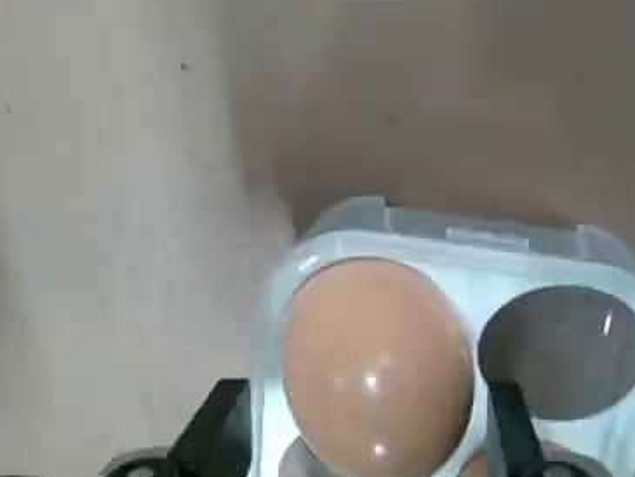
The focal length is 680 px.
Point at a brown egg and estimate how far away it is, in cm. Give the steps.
Location: (378, 364)
Edges: (284, 373), (472, 373)
Span in pixels = 472 - 284 = 188 px
Real span ~ 4.1 cm
Distance = focal length * real span / span in pixels = 680 * 4.1 / 188 = 14.8 cm
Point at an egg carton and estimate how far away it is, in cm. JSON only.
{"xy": [482, 262], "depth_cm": 15.6}
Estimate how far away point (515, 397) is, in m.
0.14
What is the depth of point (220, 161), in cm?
18.6
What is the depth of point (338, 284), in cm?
15.0
